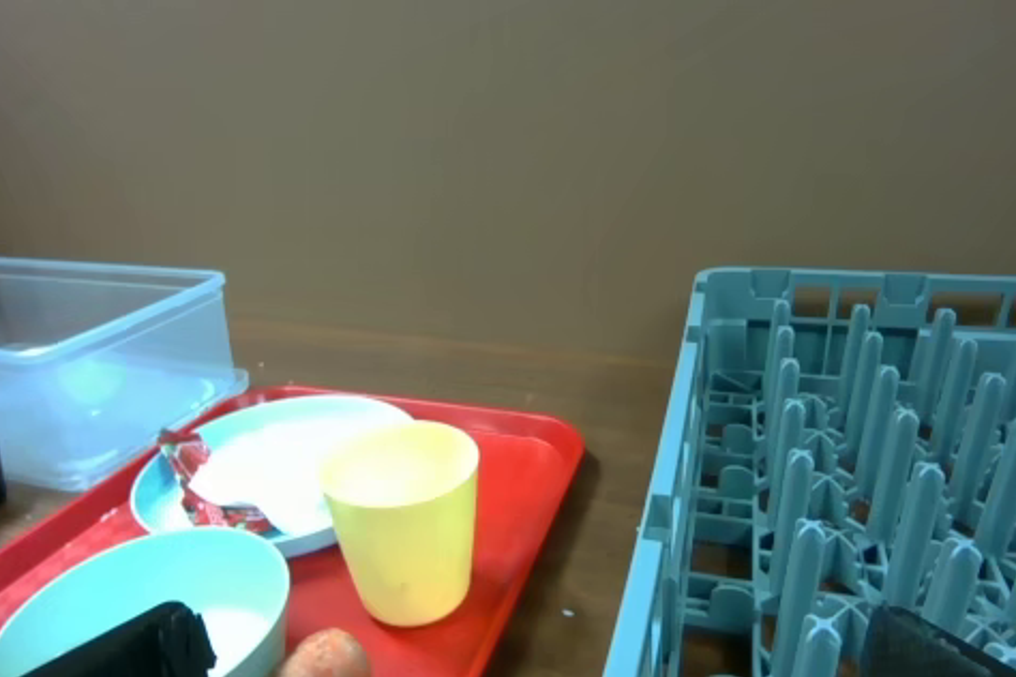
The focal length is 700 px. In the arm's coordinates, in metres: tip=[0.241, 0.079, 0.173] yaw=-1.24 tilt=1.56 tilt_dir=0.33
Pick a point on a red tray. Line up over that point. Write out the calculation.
Red tray: pixel (519, 493)
Spot straight below the gripper: below the picture
Error right in the picture ≈ -0.017 m
Error up in the picture ≈ 0.303 m
Picture right, in the arm's axes = (cos(yaw), sin(yaw)) = (cos(-1.24), sin(-1.24)) = (0.325, -0.946)
Picture up, in the arm's axes = (-sin(yaw), cos(yaw)) = (0.946, 0.325)
Move = error right × picture right + error up × picture up = -0.017 × (0.325, -0.946) + 0.303 × (0.946, 0.325) = (0.281, 0.115) m
Target = tip + move = (0.241, 0.079) + (0.281, 0.115) = (0.522, 0.194) m
Distance to move = √(0.281² + 0.115²) = 0.304 m
Lined up to begin with (within 0.02 m)? 0.304 ≥ 0.02, so no
